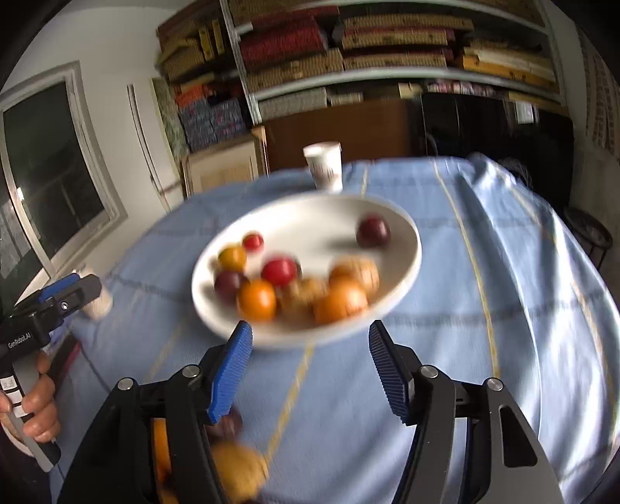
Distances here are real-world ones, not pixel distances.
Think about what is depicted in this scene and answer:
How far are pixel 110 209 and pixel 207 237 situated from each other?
3.787 feet

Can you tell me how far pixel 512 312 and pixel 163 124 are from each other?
1.861 metres

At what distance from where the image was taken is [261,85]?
102.5cm

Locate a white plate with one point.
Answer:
[403,271]

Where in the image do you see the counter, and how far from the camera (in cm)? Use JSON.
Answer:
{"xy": [504, 310], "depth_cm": 16.3}

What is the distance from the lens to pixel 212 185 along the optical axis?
4.505 feet

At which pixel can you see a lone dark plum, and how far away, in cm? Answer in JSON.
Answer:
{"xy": [373, 232], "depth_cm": 25.0}

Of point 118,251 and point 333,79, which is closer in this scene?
point 333,79

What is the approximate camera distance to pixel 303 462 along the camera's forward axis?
0.120 metres

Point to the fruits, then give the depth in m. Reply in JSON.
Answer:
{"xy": [306, 287], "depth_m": 0.196}

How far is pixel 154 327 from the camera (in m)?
0.251

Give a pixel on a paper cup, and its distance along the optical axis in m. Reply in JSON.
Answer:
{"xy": [324, 167], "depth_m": 0.417}

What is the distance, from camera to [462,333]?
167mm

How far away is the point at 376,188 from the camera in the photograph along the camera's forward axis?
1.389 feet

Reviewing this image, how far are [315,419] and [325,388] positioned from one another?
26mm

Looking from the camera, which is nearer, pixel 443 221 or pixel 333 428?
pixel 333 428

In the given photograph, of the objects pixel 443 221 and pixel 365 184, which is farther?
pixel 365 184

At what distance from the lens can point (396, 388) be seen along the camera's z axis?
78 millimetres

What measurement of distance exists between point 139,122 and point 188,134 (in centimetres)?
40.9

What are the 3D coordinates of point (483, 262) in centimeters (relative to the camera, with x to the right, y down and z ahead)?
(19.2, -0.3, 21.8)

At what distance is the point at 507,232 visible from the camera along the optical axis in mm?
243

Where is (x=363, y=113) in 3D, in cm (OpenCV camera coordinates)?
(25.8, -75.8, 100.5)
